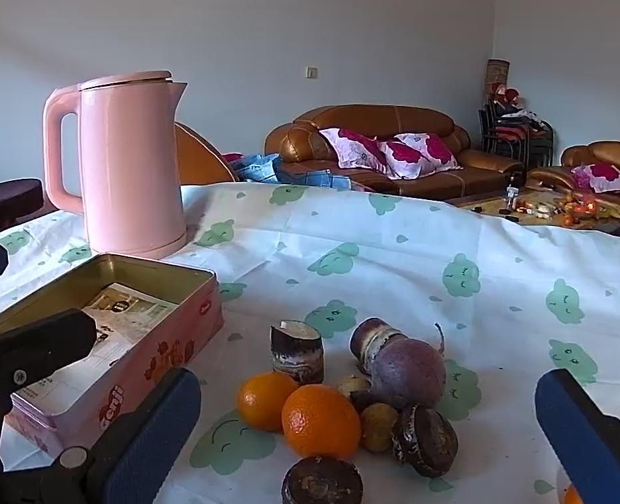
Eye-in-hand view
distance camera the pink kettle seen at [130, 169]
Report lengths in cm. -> 45 cm
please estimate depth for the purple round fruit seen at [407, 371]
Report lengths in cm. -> 23 cm
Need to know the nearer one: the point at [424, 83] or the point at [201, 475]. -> The point at [201, 475]
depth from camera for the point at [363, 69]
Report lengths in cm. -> 315 cm
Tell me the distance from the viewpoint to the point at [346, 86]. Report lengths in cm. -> 312 cm
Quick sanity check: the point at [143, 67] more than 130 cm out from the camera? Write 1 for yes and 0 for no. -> 1
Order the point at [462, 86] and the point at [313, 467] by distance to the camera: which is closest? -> The point at [313, 467]
